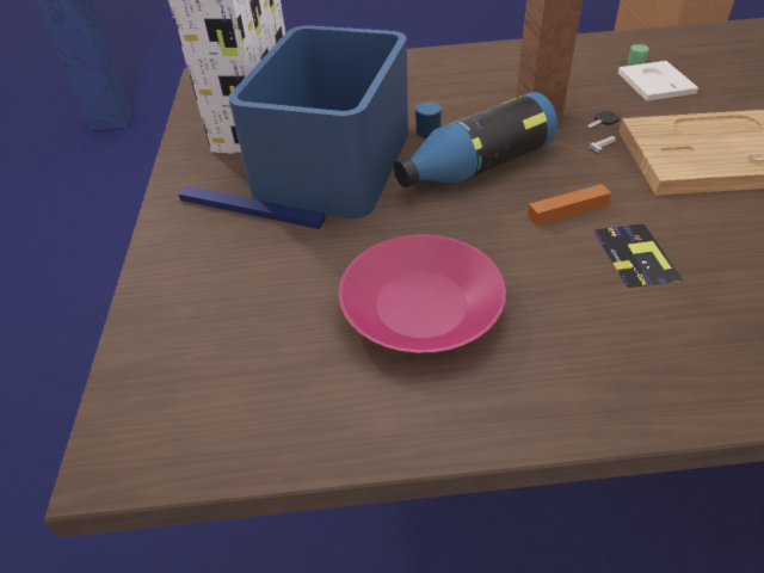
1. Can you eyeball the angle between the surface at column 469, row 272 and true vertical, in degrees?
55°
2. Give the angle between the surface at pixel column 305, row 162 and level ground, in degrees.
90°
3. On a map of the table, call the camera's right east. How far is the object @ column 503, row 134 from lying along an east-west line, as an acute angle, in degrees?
32°
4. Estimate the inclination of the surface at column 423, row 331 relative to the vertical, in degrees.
89°
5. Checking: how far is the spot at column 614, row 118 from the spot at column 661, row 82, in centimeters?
11cm
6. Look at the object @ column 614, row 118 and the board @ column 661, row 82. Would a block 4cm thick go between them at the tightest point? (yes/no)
yes
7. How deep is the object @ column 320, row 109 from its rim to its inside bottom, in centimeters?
11cm
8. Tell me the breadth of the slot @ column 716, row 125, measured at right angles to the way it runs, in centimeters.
4cm
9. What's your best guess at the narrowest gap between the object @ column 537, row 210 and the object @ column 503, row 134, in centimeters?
7cm
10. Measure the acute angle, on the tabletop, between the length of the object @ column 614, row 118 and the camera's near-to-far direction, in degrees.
57°
